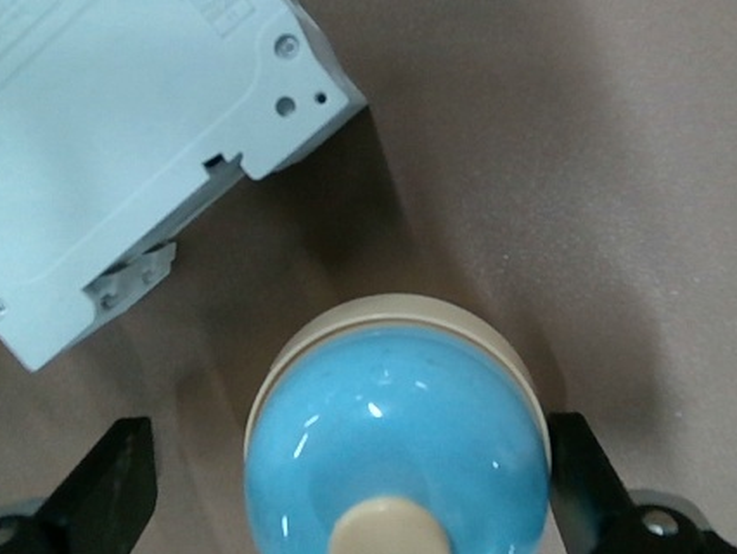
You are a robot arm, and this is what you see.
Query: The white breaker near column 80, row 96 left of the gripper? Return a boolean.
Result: true
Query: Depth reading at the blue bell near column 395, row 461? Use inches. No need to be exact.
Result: Looks like 4 in.
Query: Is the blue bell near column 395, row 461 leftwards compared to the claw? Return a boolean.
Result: false
